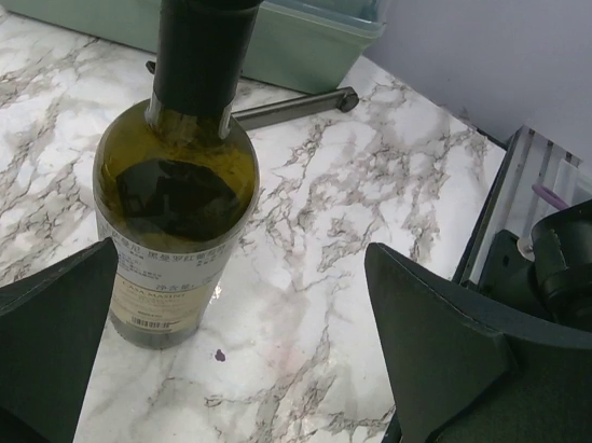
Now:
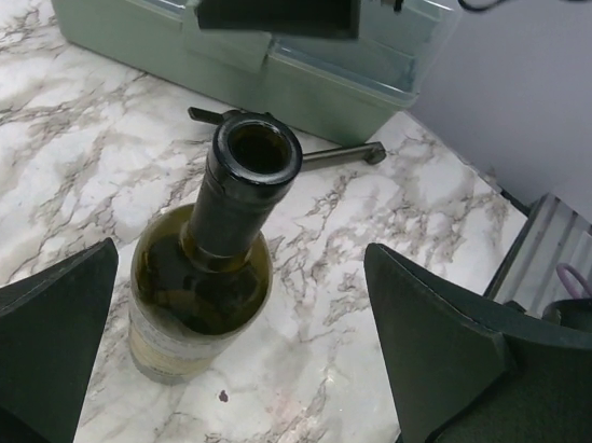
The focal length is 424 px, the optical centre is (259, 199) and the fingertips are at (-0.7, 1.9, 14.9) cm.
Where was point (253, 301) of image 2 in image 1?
[236, 206]
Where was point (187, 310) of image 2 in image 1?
[165, 215]
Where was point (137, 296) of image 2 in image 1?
[107, 217]
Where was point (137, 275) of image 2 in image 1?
[102, 195]
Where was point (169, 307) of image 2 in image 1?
[145, 215]
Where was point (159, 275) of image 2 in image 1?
[126, 184]
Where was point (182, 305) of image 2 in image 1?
[158, 209]
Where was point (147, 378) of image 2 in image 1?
[132, 345]
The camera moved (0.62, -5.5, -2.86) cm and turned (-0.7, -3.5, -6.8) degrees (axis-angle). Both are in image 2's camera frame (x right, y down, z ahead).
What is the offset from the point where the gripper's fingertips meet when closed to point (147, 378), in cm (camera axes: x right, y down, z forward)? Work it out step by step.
Same point in image 1: (132, 345)
Lens distortion: small
Corrected for the turn = (132, 345) rotated by (0.7, 3.5, 6.8) degrees = (145, 323)
Disparity in y = 323 - 378 = -55 px
Pixels from centre = 323 - 199 = 124 px
Depth = (focal length × move down - pixels from centre × move ahead) / disparity = (424 × (-5.5) - 124 × (-2.86)) / (-55) = (-2332 - (-354.64)) / (-55) = -1977.36 / (-55) = 36.0 cm
Right of the camera ≈ -9.6 cm
Down from the camera ≈ 15.4 cm
From the fingertips = (right, down, depth) - fingertips = (-9.6, 15.4, 36.0) - (-0.7, 1.9, 14.9) = (-8.9, 13.5, 21.1) cm
Between the fingers? no
